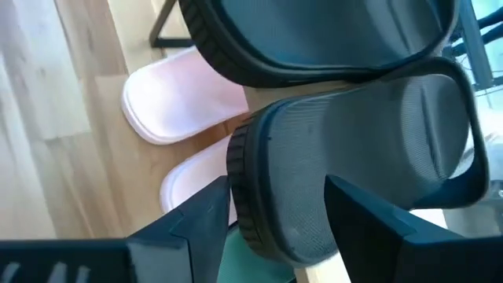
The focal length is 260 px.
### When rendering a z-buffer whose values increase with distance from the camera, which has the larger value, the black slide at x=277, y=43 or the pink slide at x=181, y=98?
The pink slide.

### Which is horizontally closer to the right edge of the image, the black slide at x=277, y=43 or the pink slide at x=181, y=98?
The black slide.

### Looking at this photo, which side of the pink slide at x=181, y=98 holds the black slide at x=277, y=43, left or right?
Right.

